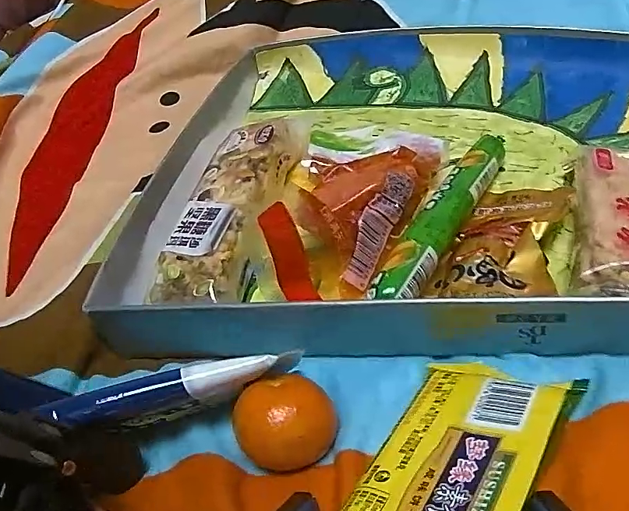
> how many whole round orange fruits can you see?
just one
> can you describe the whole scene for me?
a shallow grey-blue box with a green spiky drawing inside holds several packaged snacks, including a green tube and some clear and gold wrappers. in front of it are an orange citrus fruit, a yellow packet and a blue and white pen-like object near a dark gripper. everything rests on a bright cloth with bold cartoon-style shapes in orange, light blue, tan and red.
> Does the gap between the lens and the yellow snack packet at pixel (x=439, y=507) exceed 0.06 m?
Yes.
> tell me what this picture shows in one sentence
a shallow box of wrapped snacks sits on a colorful printed cloth, with a few other items lying in front of it.
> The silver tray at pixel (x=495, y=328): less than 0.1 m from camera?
No.
